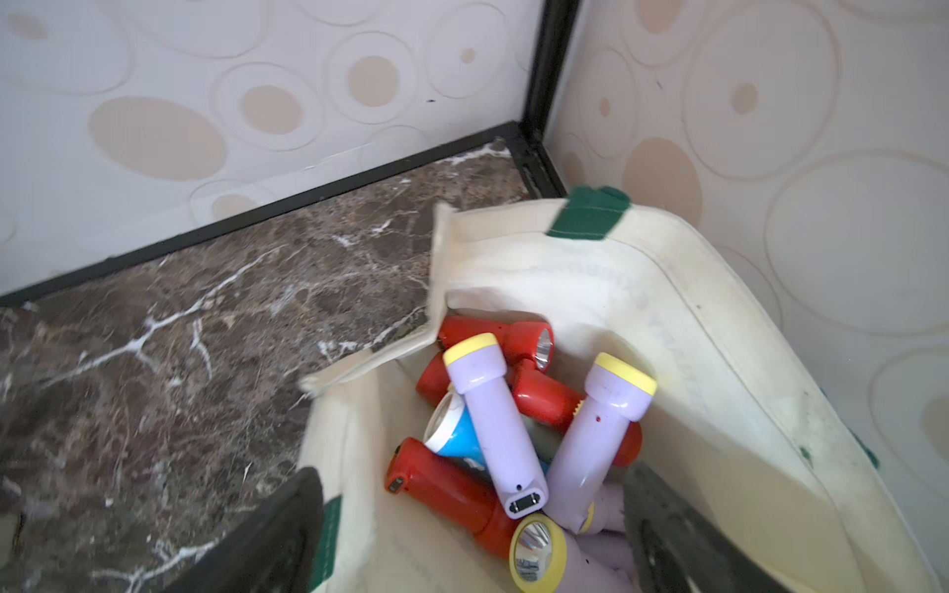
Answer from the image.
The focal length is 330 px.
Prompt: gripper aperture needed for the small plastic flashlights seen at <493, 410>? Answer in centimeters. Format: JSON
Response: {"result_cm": 3.5}

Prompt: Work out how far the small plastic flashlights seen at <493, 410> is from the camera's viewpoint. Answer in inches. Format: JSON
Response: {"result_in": 9.6}

